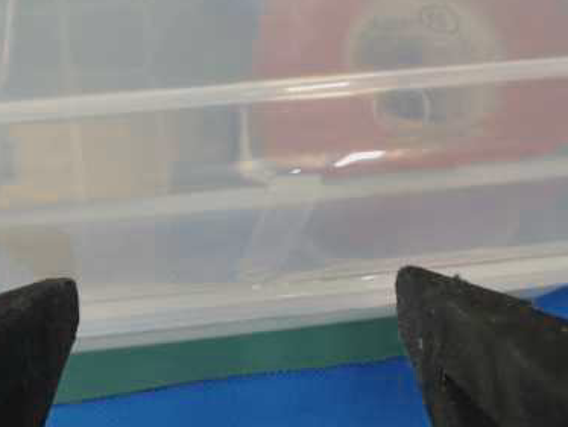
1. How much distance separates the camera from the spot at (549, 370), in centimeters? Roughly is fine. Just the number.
10
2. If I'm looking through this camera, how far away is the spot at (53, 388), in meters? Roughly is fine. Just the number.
0.14
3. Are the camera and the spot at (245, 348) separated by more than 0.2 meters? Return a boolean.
True
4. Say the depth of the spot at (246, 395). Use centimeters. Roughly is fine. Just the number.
28
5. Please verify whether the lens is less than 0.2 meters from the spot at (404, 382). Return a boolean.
False
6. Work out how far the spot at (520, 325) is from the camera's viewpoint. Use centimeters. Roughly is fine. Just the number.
12
